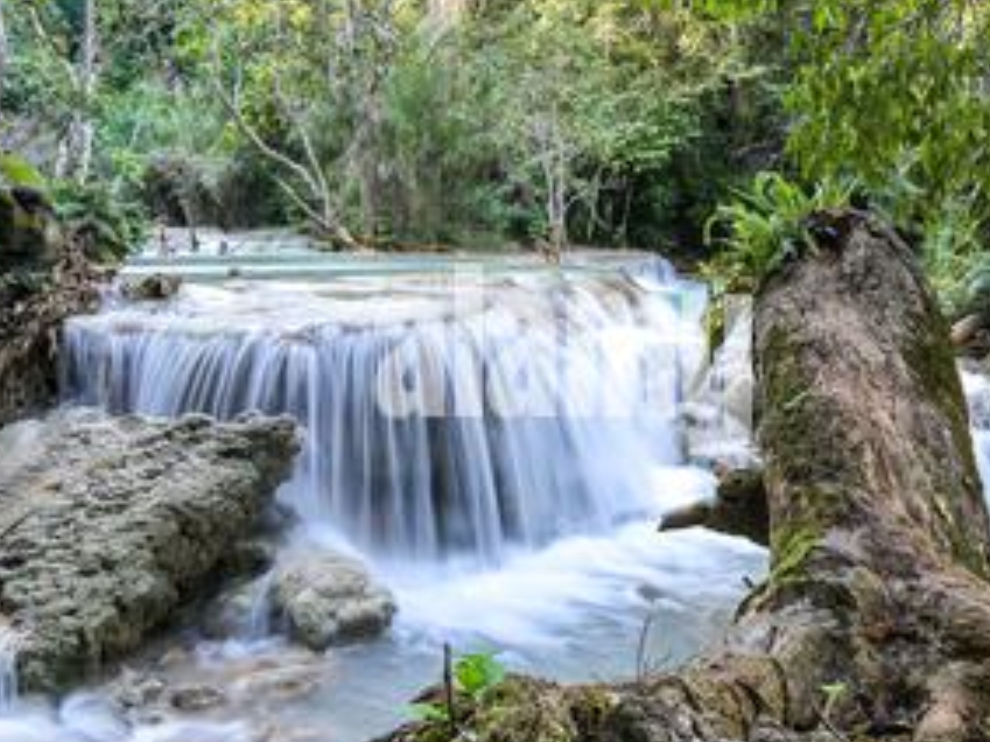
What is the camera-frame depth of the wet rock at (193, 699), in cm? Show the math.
Edge pixels: (169, 702), (224, 697)
Real span across the view ≈ 25.8 cm
Apparent span = √((224 − 169)² + (702 − 697)²) = 55 px
Focal length ≈ 1030 px
Depth = focal length × real span ÷ apparent span = 1030 × 25.8 ÷ 55 = 483.2 cm
